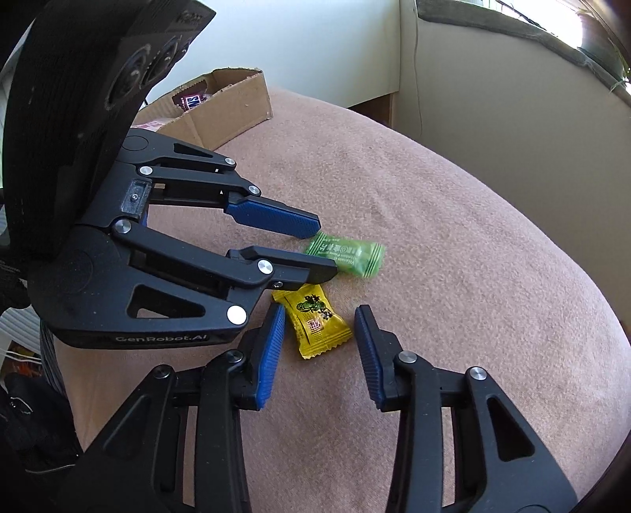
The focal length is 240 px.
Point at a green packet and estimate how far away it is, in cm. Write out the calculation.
Pixel: (355, 257)
Endpoints: (310, 242), (381, 263)
Size in pixels = sqrt((381 - 310)**2 + (263 - 242)**2) = 74 px
True size ~ 4.5 cm
Depth = focal length * true size / size in pixels = 240 * 4.5 / 74 = 14.6 cm
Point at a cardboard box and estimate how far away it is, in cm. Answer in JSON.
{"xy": [239, 104], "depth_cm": 22.3}
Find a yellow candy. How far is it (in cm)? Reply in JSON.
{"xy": [320, 330], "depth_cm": 11.6}
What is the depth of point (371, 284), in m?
0.14
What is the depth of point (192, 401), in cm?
6.1
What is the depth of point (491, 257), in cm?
13.2
